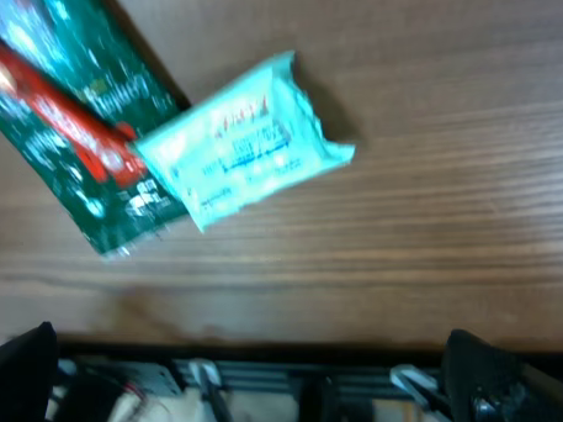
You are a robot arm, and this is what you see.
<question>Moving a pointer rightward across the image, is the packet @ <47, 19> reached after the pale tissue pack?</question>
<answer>No.</answer>
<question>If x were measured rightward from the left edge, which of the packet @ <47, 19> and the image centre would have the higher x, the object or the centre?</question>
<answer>The centre.</answer>
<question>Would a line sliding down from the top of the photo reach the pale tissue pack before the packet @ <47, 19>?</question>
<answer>No.</answer>
